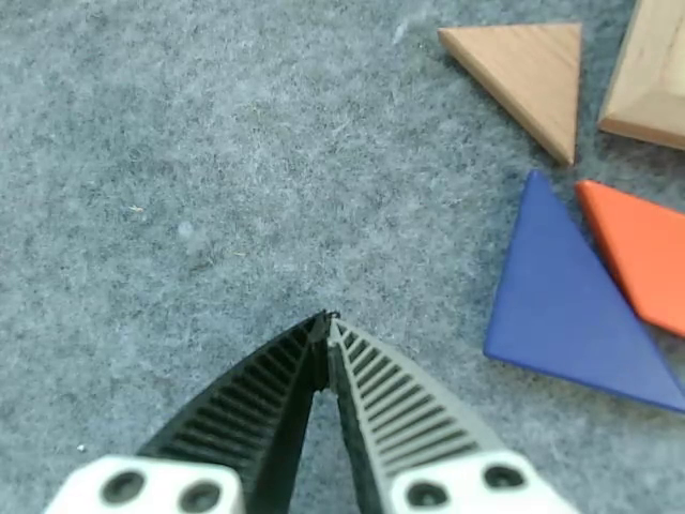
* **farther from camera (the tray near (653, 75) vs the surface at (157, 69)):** The surface at (157, 69).
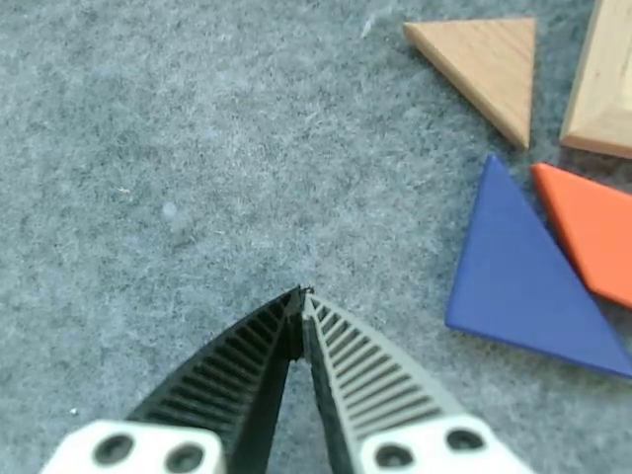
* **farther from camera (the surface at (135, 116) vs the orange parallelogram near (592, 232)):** The surface at (135, 116).
